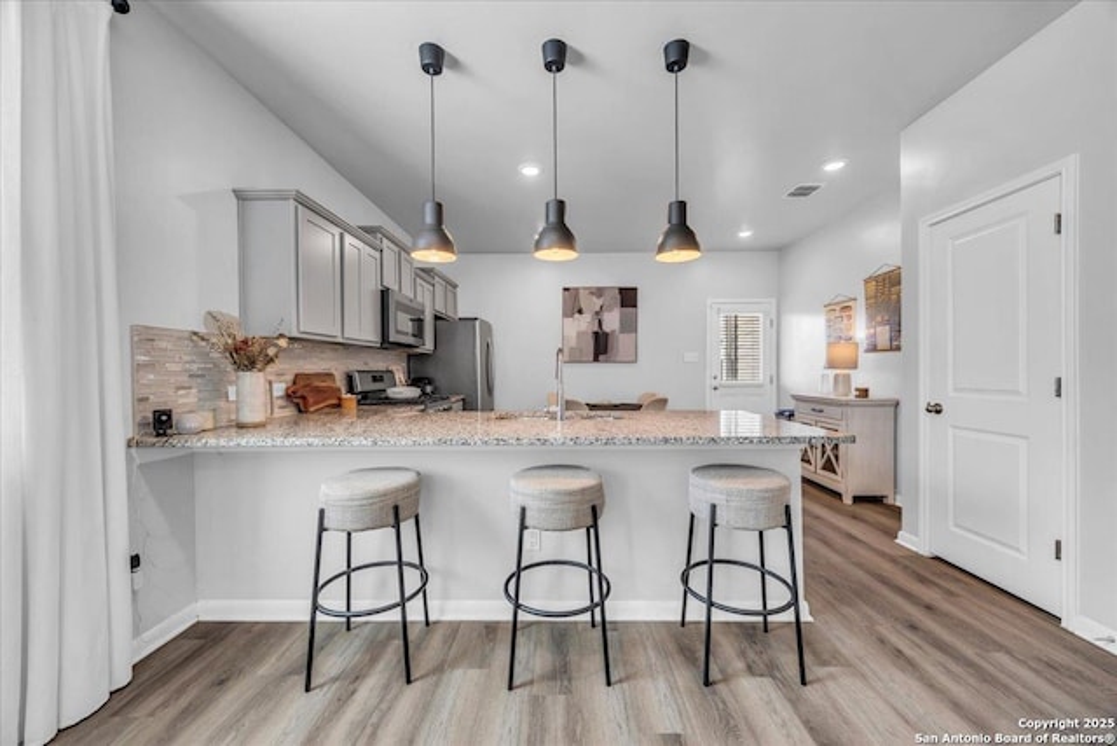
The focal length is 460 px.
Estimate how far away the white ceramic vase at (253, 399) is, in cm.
217.0
